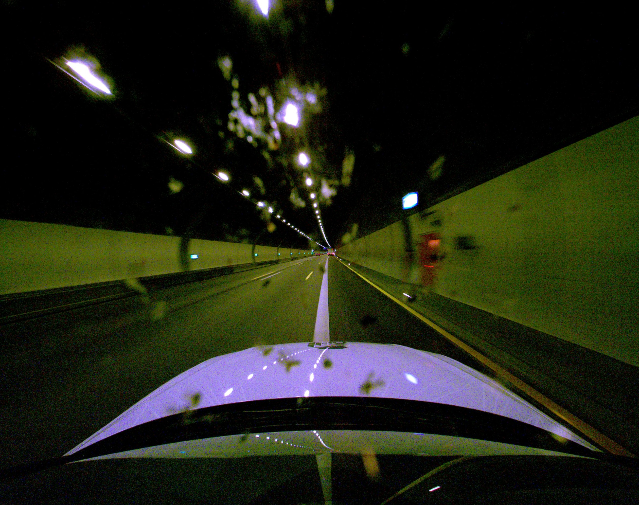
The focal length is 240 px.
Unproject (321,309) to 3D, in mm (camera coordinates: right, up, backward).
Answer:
(-73, -1624, -6772)

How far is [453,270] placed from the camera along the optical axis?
7206 mm

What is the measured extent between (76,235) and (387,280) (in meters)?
15.9

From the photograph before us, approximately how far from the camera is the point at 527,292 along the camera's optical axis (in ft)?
14.7

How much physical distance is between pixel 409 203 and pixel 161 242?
18437mm

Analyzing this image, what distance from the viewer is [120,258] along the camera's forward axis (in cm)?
1492

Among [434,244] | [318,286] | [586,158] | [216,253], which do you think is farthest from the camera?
[216,253]

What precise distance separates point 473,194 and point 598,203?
2.76m

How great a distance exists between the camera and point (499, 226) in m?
5.38

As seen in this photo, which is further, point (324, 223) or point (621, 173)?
point (324, 223)

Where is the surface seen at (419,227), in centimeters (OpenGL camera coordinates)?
(397, 94, -993)

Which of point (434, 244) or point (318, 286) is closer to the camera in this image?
point (434, 244)

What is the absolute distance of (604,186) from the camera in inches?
131

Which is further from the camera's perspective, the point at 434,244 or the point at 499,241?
the point at 434,244

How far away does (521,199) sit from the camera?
4.72 metres

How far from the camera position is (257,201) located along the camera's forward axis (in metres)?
27.6

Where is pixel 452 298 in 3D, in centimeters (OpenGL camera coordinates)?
(370, -134, -691)

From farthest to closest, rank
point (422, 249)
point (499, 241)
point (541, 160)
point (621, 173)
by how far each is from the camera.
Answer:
point (422, 249) → point (499, 241) → point (541, 160) → point (621, 173)

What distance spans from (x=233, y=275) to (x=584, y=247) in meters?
17.2

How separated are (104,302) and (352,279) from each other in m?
10.4

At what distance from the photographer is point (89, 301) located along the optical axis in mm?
7365

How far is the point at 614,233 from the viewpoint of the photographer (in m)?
3.24

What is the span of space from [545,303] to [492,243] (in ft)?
6.19
